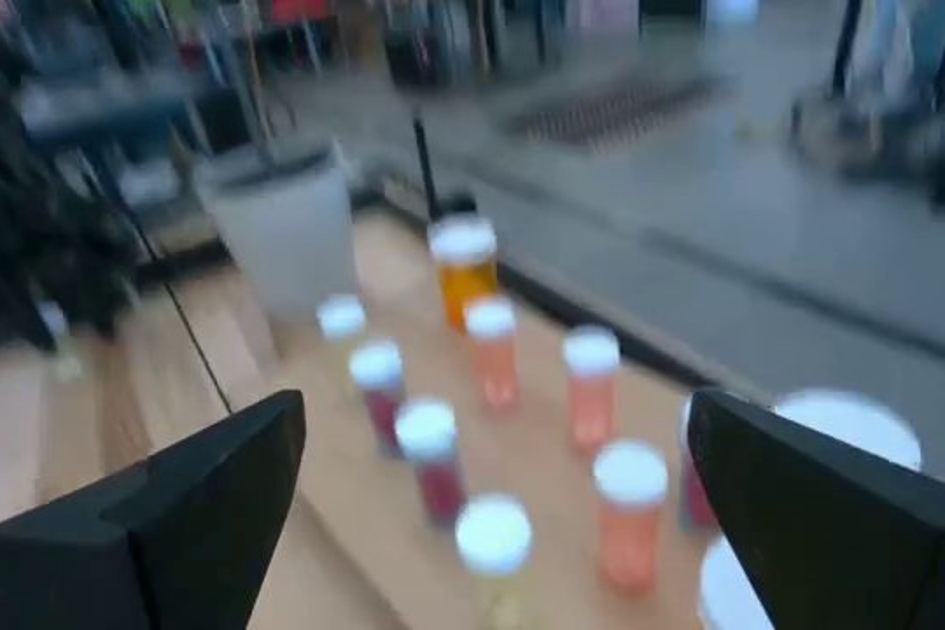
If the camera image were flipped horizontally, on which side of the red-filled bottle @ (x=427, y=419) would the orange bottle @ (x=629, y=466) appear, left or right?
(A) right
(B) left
(B)
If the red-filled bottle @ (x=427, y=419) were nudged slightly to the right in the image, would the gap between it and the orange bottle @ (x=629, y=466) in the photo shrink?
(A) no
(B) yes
(B)
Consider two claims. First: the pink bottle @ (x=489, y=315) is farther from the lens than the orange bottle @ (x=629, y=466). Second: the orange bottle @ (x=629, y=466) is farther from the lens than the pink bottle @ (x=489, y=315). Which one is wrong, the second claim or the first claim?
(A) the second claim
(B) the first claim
(A)
